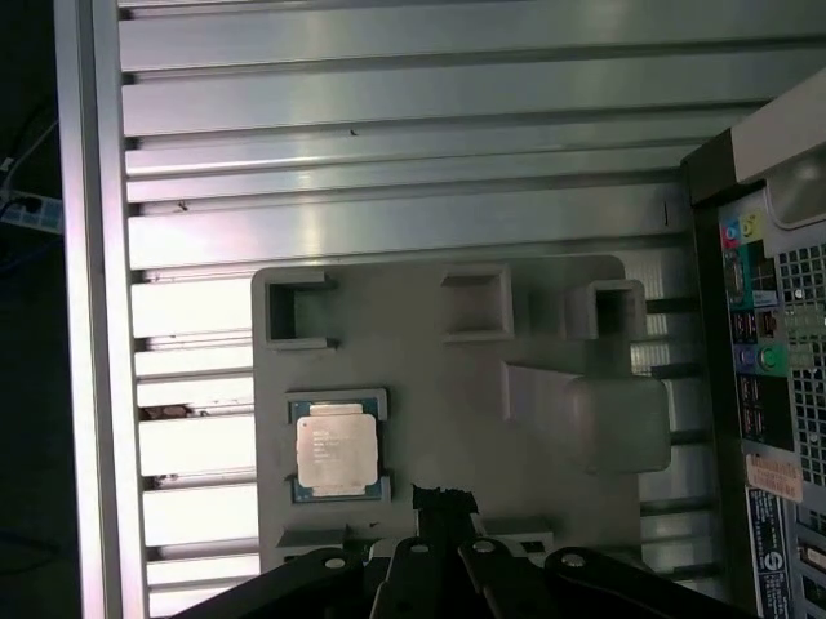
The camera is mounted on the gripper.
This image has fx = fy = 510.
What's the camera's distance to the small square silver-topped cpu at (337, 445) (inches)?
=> 10.8
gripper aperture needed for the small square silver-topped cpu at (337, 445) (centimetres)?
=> 4.3
